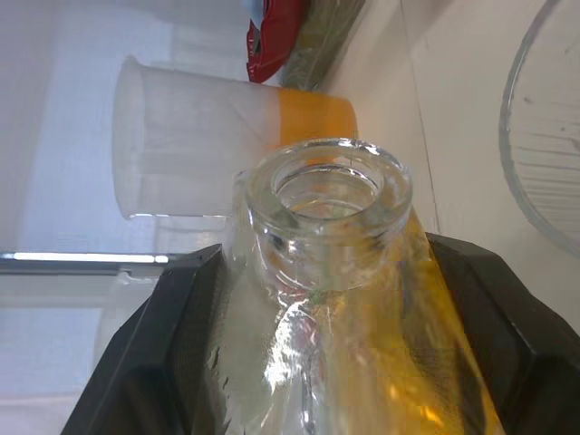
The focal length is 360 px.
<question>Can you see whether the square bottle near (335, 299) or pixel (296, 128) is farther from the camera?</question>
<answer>pixel (296, 128)</answer>
